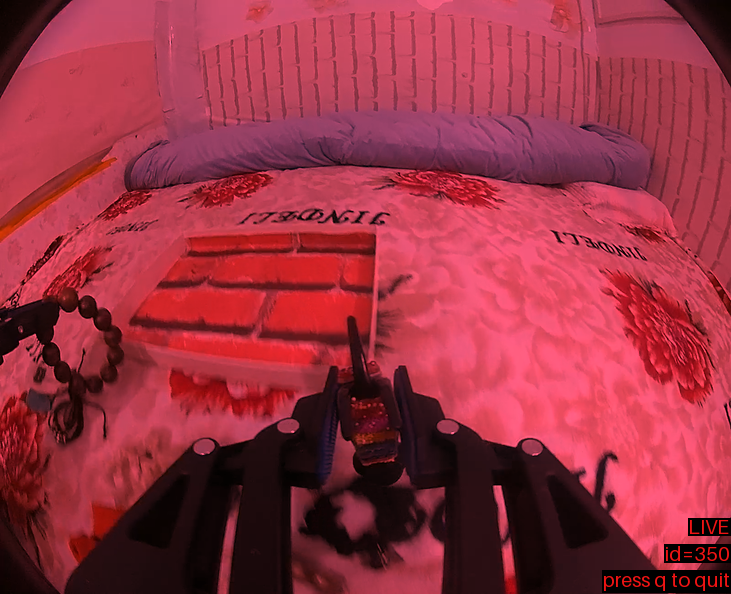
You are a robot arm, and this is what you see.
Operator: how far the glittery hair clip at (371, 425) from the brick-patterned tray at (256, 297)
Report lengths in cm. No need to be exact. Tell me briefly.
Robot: Best guess: 27 centimetres.
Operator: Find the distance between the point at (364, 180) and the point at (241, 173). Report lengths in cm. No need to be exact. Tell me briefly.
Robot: Looks like 43 centimetres.
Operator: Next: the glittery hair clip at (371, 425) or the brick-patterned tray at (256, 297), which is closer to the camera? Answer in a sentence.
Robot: The glittery hair clip is nearer.
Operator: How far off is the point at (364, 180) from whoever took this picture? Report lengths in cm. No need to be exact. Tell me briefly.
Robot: 65 centimetres or so.
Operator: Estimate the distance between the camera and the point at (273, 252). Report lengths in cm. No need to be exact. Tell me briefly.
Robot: 39 centimetres, roughly.
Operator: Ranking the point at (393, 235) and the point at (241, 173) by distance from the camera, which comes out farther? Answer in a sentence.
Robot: It would be the point at (241, 173).
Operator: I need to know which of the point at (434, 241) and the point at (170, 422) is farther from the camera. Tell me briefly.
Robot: Probably the point at (434, 241).
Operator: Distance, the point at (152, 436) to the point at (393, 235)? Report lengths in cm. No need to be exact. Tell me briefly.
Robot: Around 41 centimetres, point to point.
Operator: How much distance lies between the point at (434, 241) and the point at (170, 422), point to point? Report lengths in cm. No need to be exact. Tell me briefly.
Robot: Around 40 centimetres.
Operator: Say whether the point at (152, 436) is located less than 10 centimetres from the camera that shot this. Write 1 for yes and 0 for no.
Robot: 0
